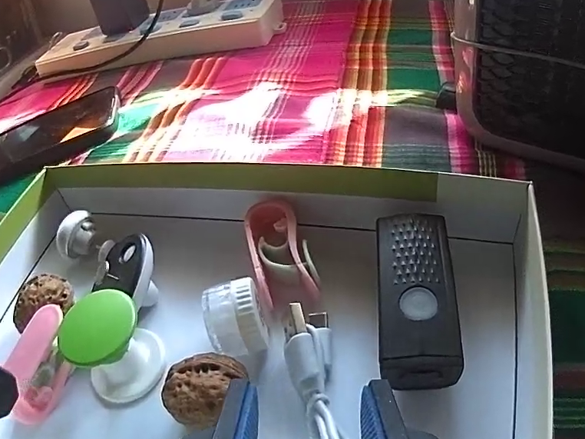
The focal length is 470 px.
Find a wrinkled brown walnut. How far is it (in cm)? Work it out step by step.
Pixel: (194, 389)
Edges: (176, 420), (221, 354)
Apparent span = √((221 − 176)² + (420 − 354)²) = 80 px
Actual span ≈ 2.6 cm
Distance from the camera = focal length × actual span / apparent span = 470 × 2.6 / 80 = 15.3 cm
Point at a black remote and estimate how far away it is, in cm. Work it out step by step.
Pixel: (421, 330)
Edges: (379, 303), (455, 299)
Apparent span = √((455 − 379)² + (303 − 299)²) = 76 px
Actual span ≈ 2.6 cm
Distance from the camera = focal length × actual span / apparent span = 470 × 2.6 / 76 = 16.1 cm
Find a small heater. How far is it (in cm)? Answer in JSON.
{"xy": [574, 28], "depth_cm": 15.8}
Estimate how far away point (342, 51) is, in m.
0.338
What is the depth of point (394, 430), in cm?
9.7
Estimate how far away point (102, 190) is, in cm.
22.9
